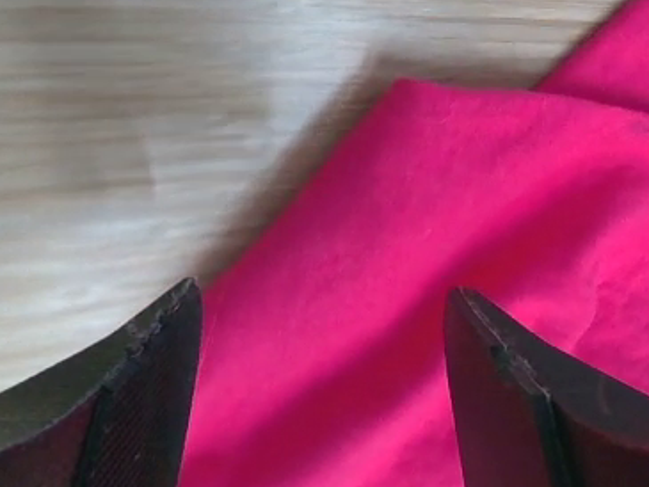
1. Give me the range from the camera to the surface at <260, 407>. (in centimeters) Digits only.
20.2
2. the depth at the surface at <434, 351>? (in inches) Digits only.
8.3
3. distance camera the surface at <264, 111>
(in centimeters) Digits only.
17.0
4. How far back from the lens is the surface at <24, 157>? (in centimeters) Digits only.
15.2
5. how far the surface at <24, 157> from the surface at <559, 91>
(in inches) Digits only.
5.7
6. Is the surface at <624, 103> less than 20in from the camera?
yep
